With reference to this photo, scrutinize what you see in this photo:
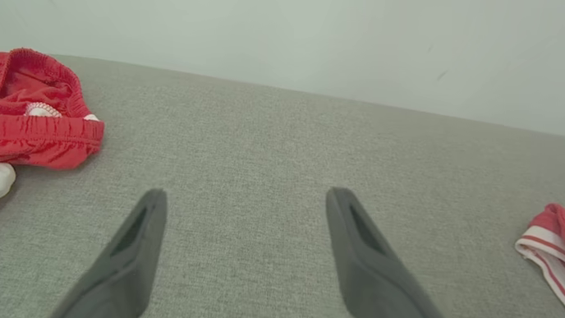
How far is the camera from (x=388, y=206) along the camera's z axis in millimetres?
294

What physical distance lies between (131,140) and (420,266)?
0.743ft

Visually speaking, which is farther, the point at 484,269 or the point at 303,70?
the point at 303,70

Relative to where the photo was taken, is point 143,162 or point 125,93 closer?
point 143,162

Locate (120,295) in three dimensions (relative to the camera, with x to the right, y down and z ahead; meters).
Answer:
(-0.033, 0.028, 0.075)

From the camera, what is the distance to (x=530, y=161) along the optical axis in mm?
407

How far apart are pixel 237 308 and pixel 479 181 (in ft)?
0.804

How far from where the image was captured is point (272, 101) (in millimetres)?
419

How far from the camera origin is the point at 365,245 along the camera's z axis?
88 mm

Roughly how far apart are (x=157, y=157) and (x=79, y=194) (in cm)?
6.4

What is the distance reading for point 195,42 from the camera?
59.1cm

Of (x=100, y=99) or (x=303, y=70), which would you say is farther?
(x=303, y=70)

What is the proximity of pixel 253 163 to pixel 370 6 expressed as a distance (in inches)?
14.59

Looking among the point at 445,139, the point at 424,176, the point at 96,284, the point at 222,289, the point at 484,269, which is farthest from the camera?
the point at 445,139

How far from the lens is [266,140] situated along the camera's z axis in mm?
339

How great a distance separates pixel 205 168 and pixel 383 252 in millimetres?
219

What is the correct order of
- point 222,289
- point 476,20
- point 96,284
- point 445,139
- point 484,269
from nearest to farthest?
point 96,284 < point 222,289 < point 484,269 < point 445,139 < point 476,20

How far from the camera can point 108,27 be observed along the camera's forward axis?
0.576 m

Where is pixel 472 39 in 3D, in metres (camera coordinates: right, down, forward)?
(0.269, -0.170, 0.602)

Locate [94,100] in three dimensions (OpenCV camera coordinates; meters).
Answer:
(-0.173, -0.054, 0.354)

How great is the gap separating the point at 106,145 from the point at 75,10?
0.374m

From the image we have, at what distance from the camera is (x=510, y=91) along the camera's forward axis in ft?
2.121

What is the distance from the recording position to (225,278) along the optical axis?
8.58 inches
